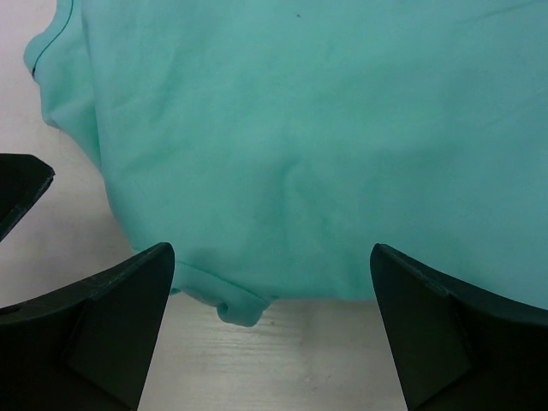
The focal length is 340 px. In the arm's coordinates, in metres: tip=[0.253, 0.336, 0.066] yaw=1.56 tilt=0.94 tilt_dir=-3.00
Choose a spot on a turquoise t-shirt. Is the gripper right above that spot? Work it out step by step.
Turquoise t-shirt: at (275, 137)
Spot straight below the gripper: (284, 241)
Error right in the picture: about -0.008 m
Error up in the picture: about 0.064 m
Picture right, in the arm's axes = (cos(yaw), sin(yaw)) = (cos(1.56), sin(1.56)) = (0.011, 1.000)
Picture up, in the arm's axes = (-sin(yaw), cos(yaw)) = (-1.000, 0.011)
Move = error right * picture right + error up * picture up = -0.008 * (0.011, 1.000) + 0.064 * (-1.000, 0.011) = (-0.064, -0.007) m
New position = tip + move = (0.253, 0.336) + (-0.064, -0.007) = (0.189, 0.329) m
Length of the move = sqrt((-0.064)^2 + (-0.007)^2) = 0.064 m
Lined up (within 0.02 m)? 0.064 >= 0.02, so no
